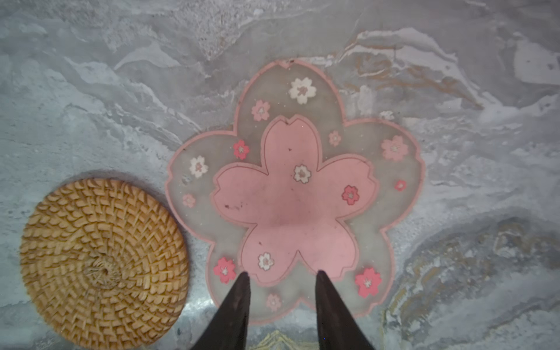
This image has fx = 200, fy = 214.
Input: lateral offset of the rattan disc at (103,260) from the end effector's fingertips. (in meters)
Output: left: 0.112 m
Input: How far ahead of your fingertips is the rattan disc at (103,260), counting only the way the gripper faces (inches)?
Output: approximately 1.1 in
